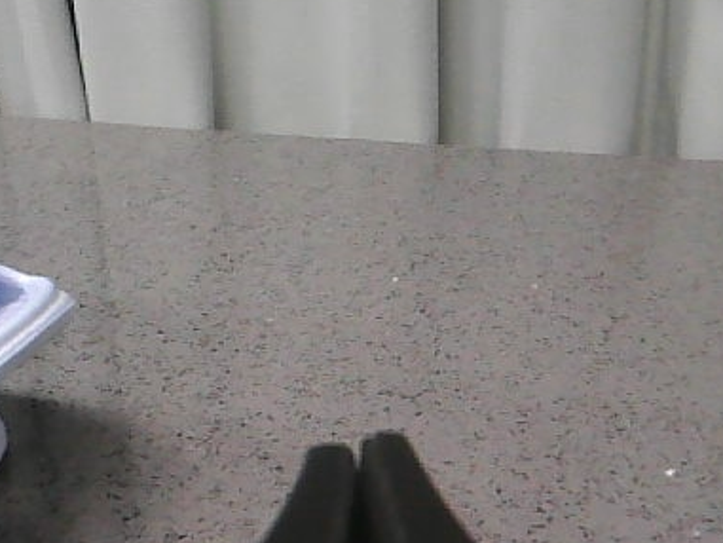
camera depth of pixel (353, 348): 0.435 m
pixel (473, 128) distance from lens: 0.678 m
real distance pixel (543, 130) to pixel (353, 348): 0.294 m
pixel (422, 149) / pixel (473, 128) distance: 0.043 m
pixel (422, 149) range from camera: 0.668 m
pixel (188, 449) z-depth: 0.370 m
